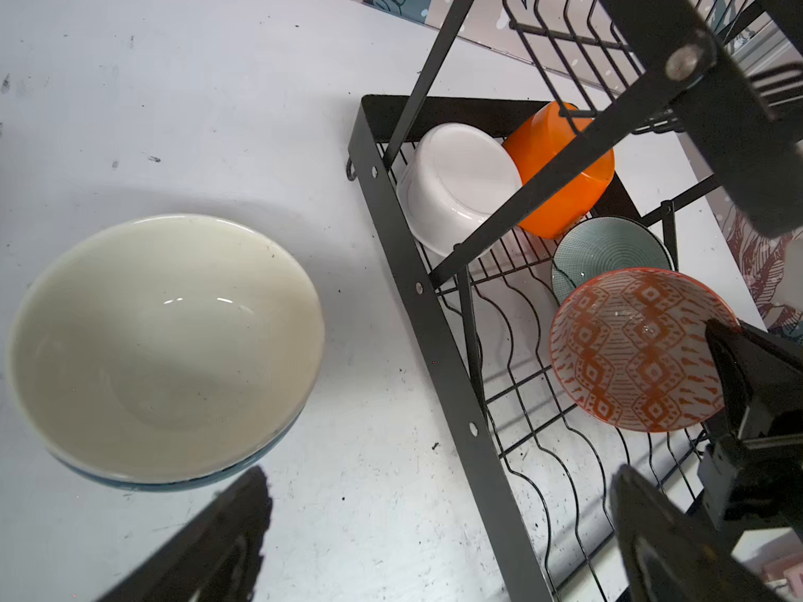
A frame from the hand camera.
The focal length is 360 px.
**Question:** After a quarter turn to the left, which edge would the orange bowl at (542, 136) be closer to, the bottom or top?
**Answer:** top

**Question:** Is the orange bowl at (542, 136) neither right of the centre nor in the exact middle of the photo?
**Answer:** no

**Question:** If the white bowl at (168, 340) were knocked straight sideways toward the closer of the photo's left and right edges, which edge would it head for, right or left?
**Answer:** left

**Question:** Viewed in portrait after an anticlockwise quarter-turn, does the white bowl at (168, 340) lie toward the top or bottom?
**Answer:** bottom

